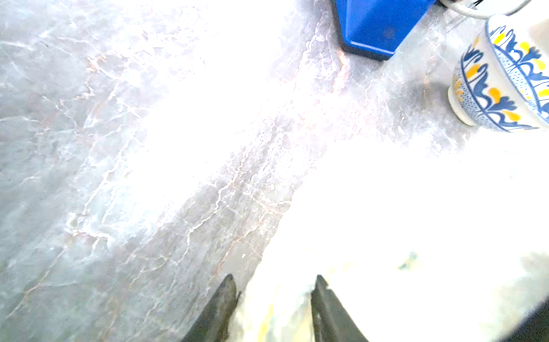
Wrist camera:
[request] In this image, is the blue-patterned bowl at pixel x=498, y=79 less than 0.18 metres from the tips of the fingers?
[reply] no
